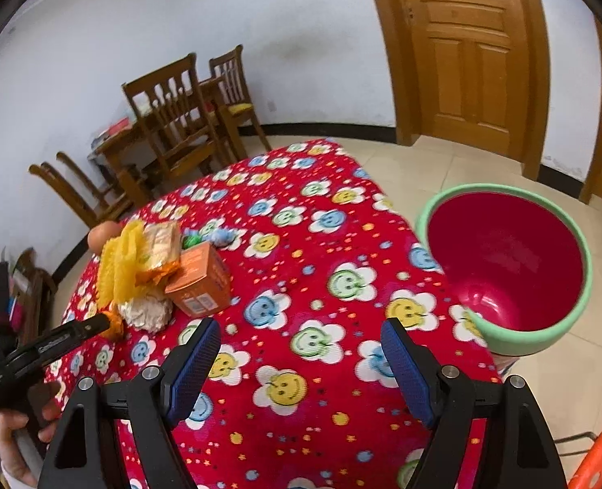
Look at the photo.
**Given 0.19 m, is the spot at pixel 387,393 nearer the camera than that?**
Yes.

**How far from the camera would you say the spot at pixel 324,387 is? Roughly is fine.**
0.15 m.

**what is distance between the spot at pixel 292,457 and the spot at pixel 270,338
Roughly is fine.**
0.09 m.

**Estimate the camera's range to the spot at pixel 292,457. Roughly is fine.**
0.12 m.

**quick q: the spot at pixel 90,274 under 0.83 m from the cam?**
Yes.

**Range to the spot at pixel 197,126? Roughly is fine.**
1.19 m.

